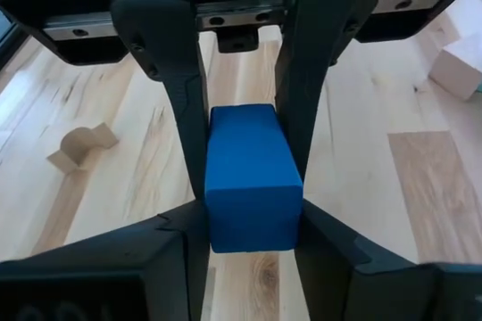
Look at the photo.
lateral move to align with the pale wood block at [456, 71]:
0.18 meters right
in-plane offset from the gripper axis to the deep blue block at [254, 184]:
0.00 meters right and 0.02 meters up
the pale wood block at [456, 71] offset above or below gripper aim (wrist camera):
0.05 meters up
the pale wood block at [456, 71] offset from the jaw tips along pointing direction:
0.15 meters
